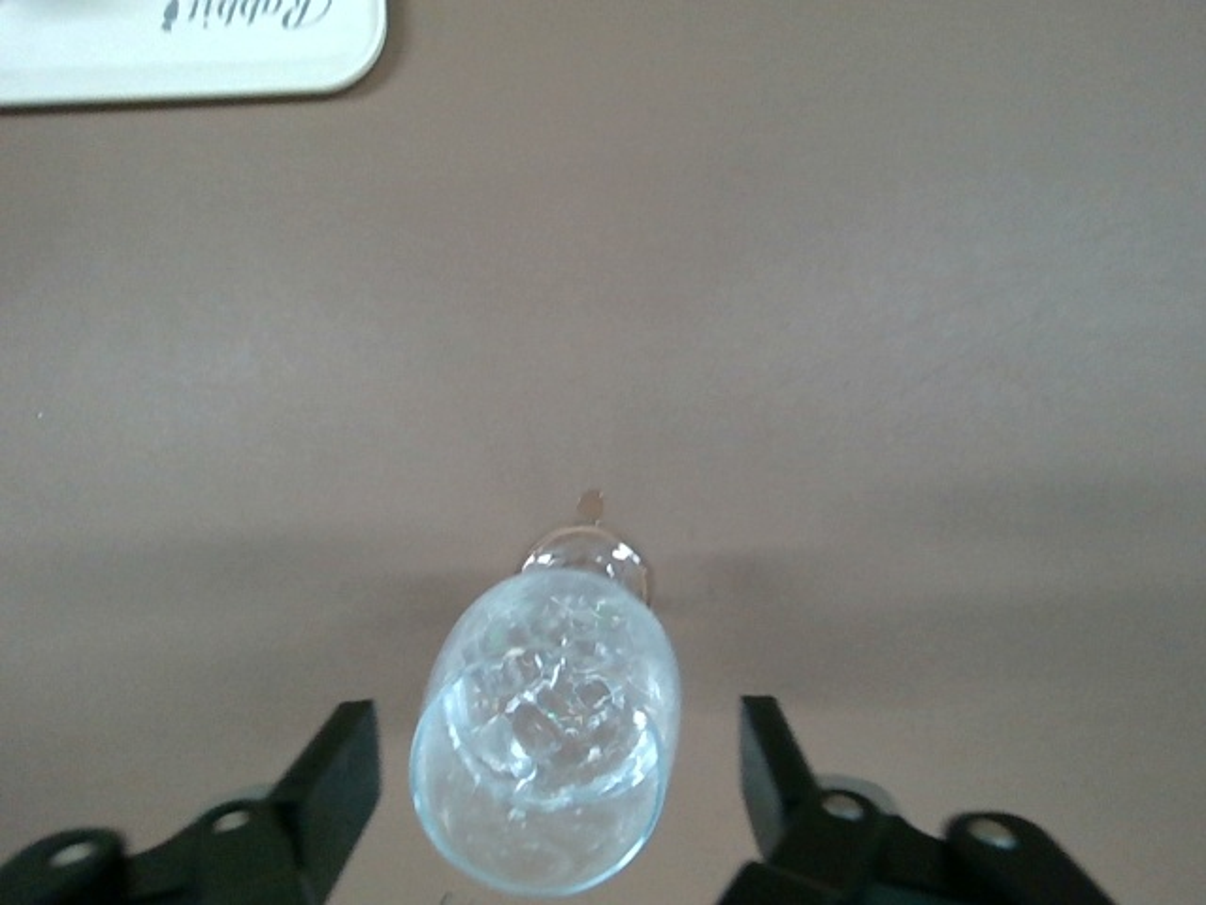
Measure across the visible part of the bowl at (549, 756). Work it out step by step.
True size ≈ 6.8 cm
Opposite edges: (436, 662), (679, 723)
Size in pixels = √((679 − 436)² + (723 − 662)²) = 251 px
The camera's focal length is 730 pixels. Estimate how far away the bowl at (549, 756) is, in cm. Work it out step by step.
Distance = focal length × true size ÷ size in pixels = 730 × 6.8 ÷ 251 = 19.8 cm
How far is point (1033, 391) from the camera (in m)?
0.36
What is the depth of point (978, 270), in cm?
36.0
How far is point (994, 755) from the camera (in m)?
0.37
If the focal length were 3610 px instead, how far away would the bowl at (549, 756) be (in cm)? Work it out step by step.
Distance = focal length × true size ÷ size in pixels = 3610 × 6.8 ÷ 251 = 97.8 cm
